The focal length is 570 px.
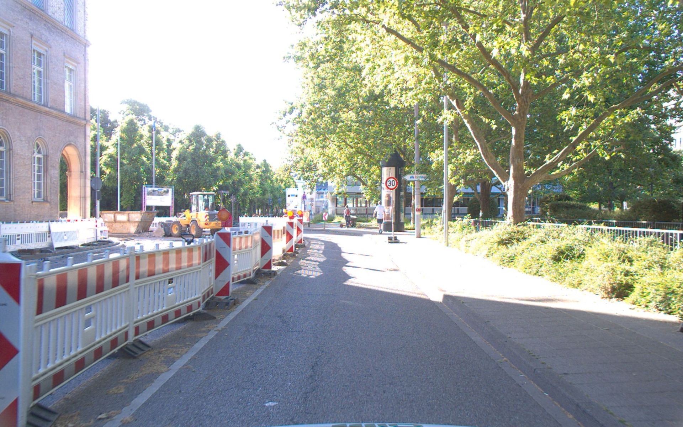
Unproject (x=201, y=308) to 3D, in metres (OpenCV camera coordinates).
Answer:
(-2.08, 1.33, 8.19)

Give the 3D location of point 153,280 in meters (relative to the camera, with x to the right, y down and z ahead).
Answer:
(-2.24, 0.78, 6.66)

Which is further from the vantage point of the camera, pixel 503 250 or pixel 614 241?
pixel 503 250

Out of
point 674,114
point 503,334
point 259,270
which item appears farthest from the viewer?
point 674,114

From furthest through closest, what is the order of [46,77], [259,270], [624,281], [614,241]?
[46,77] → [259,270] → [614,241] → [624,281]

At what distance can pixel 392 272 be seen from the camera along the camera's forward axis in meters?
15.6

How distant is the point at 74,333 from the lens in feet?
15.7

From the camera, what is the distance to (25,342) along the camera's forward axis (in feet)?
11.3

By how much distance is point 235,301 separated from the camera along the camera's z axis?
9365mm

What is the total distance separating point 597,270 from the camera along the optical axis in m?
9.78

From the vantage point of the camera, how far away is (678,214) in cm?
2144

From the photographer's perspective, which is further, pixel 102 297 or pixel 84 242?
pixel 84 242

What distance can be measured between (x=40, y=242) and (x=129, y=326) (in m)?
18.1

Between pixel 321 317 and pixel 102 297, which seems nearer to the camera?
pixel 102 297

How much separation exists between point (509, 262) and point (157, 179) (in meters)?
54.1

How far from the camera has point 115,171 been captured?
55829 mm

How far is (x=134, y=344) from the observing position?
20.2ft

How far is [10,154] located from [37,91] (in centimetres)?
391

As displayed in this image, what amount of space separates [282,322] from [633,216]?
20123 mm

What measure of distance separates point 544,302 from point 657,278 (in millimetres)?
1660

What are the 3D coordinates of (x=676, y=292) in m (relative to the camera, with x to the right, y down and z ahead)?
(4.41, 1.05, 7.68)

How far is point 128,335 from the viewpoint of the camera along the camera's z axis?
6.03 m

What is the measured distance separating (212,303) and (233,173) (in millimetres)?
55005
